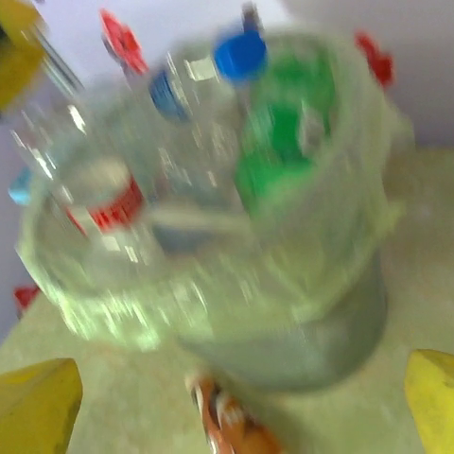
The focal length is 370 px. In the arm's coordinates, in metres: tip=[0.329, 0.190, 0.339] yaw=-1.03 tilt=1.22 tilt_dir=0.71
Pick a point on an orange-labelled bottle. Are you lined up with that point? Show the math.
Orange-labelled bottle: pixel (231, 424)
Spot straight below the gripper: below the image
Offset right in the image ~ -0.132 m
Offset up in the image ~ 0.069 m
Image right, in the arm's axes = (cos(yaw), sin(yaw)) = (cos(-1.03), sin(-1.03)) = (0.515, -0.857)
Image up, in the arm's axes = (-sin(yaw), cos(yaw)) = (0.857, 0.515)
Move = offset right * image right + offset up * image up = -0.132 * (0.515, -0.857) + 0.069 * (0.857, 0.515) = (-0.009, 0.149) m
New position = tip + move = (0.329, 0.190) + (-0.009, 0.149) = (0.320, 0.339) m
Distance to move = sqrt((-0.009)**2 + 0.149**2) = 0.149 m
Lined up (within 0.02 m)? 0.149 >= 0.02, so no
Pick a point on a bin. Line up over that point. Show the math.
Bin: pixel (332, 317)
Spot straight below the gripper: below the image
Offset right in the image ~ -0.005 m
Offset up in the image ~ 0.115 m
Image right, in the arm's axes = (cos(yaw), sin(yaw)) = (cos(-1.03), sin(-1.03)) = (0.515, -0.857)
Image up, in the arm's axes = (-sin(yaw), cos(yaw)) = (0.857, 0.515)
Move = offset right * image right + offset up * image up = -0.005 * (0.515, -0.857) + 0.115 * (0.857, 0.515) = (0.096, 0.064) m
New position = tip + move = (0.329, 0.190) + (0.096, 0.064) = (0.425, 0.254) m
Distance to move = sqrt(0.096**2 + 0.064**2) = 0.115 m
Lined up before moving (within 0.02 m)? 0.115 >= 0.02, so no
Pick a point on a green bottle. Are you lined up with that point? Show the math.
Green bottle: pixel (285, 142)
Spot straight below the gripper: below the image
Offset right in the image ~ 0.012 m
Offset up in the image ~ 0.152 m
Image right, in the arm's axes = (cos(yaw), sin(yaw)) = (cos(-1.03), sin(-1.03)) = (0.515, -0.857)
Image up, in the arm's axes = (-sin(yaw), cos(yaw)) = (0.857, 0.515)
Move = offset right * image right + offset up * image up = 0.012 * (0.515, -0.857) + 0.152 * (0.857, 0.515) = (0.136, 0.068) m
New position = tip + move = (0.329, 0.190) + (0.136, 0.068) = (0.465, 0.258) m
Distance to move = sqrt(0.136**2 + 0.068**2) = 0.152 m
Lined up (within 0.02 m)? 0.152 >= 0.02, so no
